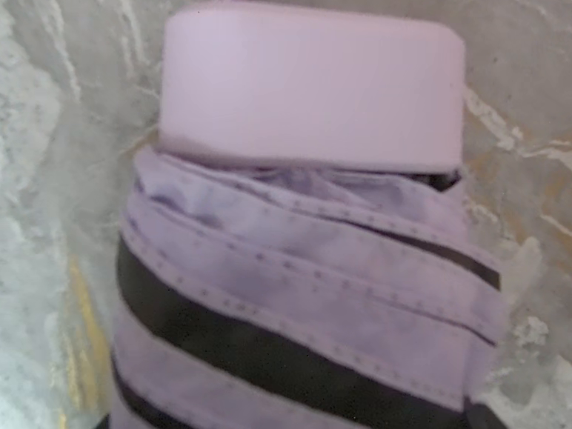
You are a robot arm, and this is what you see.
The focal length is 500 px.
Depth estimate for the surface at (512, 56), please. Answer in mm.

Approximately 108 millimetres.

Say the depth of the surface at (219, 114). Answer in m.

Approximately 0.075 metres.

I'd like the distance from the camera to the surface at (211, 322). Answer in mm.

Approximately 73 millimetres.

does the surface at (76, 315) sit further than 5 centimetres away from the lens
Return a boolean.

True

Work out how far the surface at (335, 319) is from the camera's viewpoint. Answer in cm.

Approximately 7.3 centimetres.

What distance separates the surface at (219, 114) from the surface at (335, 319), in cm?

Approximately 3.3 centimetres.

